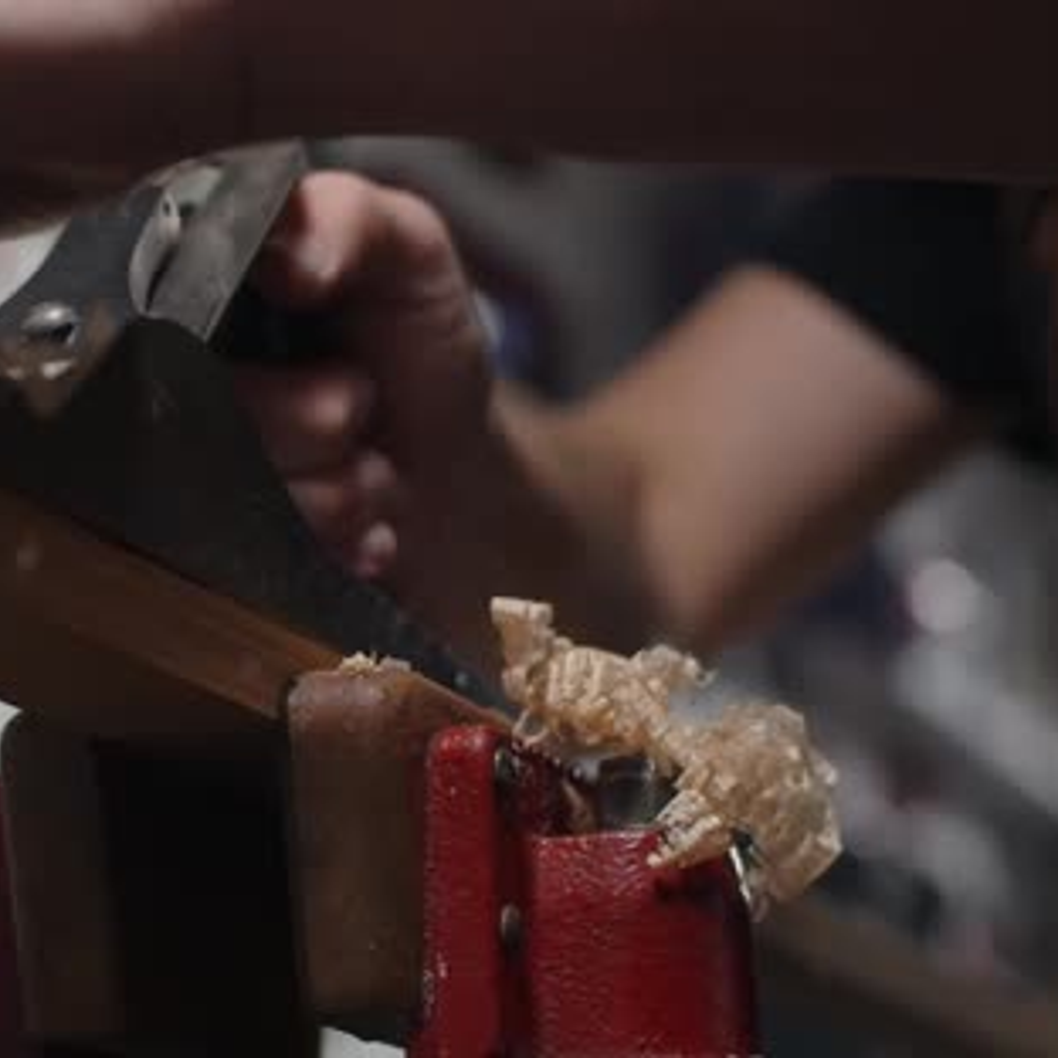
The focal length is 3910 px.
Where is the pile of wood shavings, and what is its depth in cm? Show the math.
Location: (696, 757)
Edge pixels: (493, 618), (835, 856)
Span in the image = √((835 - 493)² + (856 - 618)²) = 417 px
Physical span ≈ 9.7 cm
Depth = focal length × physical span / span in the image = 3910 × 9.7 / 417 = 91.0 cm
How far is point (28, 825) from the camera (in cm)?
92.2
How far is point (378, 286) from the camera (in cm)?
103.6
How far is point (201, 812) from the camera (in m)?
0.942
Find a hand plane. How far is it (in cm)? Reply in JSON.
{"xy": [8, 459], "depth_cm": 85.1}
